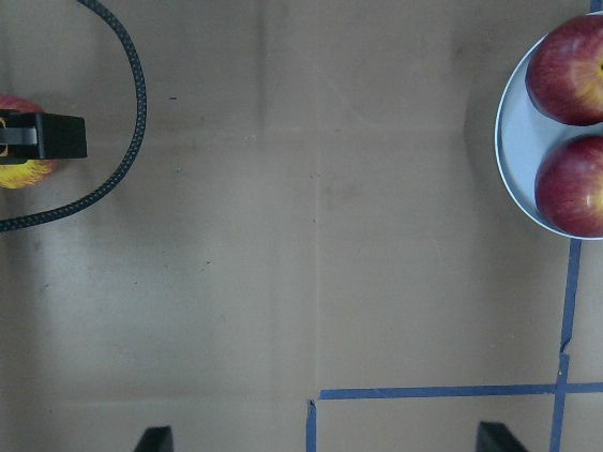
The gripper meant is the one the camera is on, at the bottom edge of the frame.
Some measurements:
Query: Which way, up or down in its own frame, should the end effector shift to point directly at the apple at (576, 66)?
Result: Up.
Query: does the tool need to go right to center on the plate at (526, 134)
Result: Yes.
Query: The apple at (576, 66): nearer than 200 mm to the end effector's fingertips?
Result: No.
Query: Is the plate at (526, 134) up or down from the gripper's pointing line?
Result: Up.
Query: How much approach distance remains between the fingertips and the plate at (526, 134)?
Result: 270 mm.
